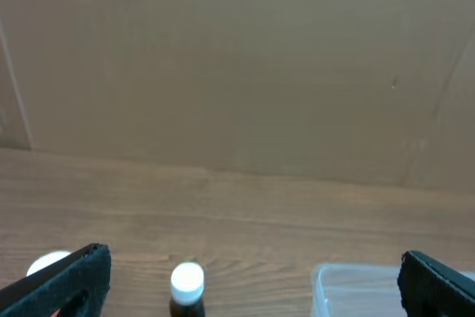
**Question:** What's the lateral misalignment of the dark bottle relative to the jaws? (in inches)
**Answer:** The TCP must translate sideways to align with the dark bottle, by 2.3 in to the left.

**Question:** Tell me the horizontal and vertical moves to align the end effector with the container at pixel (356, 288). (in inches)
**Answer:** The lateral and vertical move bringing the gripper in line with the container at pixel (356, 288) is 4.5 in to the right and 8.3 in down.

**Question:** Check the wrist cam and decide if the hand goes up or down to aim at the dark bottle.
**Answer:** In this camera frame, the fingers aim at the dark bottle once they move down.

